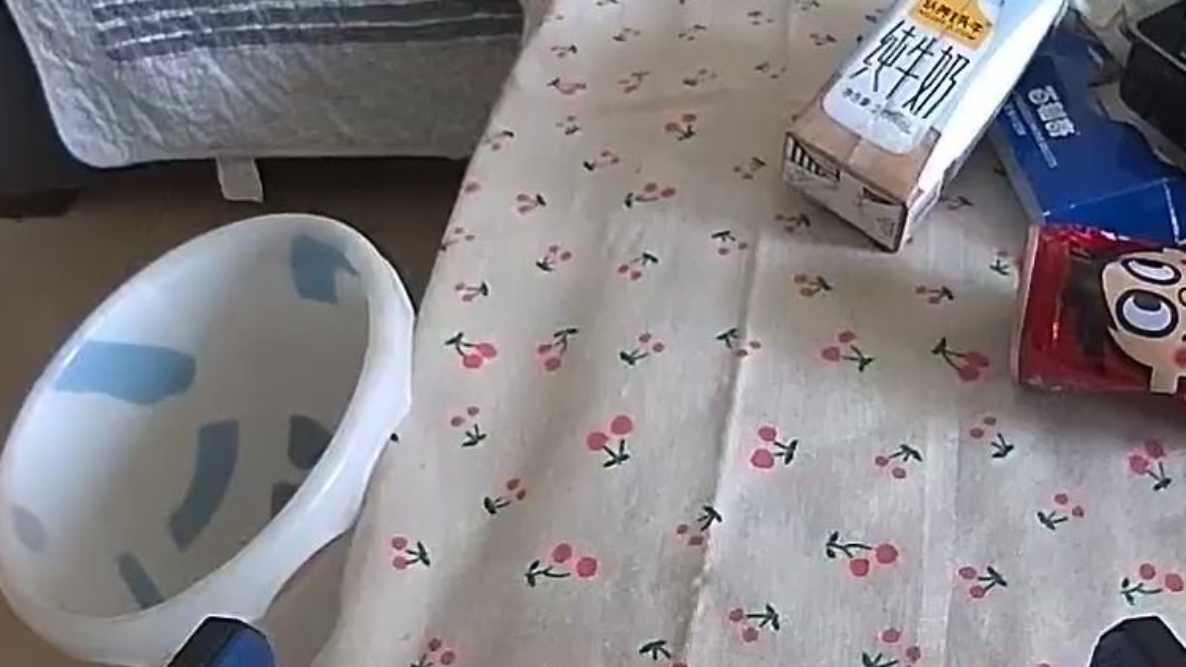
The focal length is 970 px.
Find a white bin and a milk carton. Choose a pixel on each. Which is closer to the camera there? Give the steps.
White bin: pixel (198, 438), depth ≈ 41.1 cm
Milk carton: pixel (925, 82), depth ≈ 30.5 cm
Depths: 30.5 < 41.1
Answer: milk carton
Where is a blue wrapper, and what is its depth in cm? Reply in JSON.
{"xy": [1084, 162], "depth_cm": 31.6}
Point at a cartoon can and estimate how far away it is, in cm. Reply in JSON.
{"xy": [1163, 327], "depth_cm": 23.8}
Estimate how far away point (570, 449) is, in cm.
28.0
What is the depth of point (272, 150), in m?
0.761
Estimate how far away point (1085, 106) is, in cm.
33.1
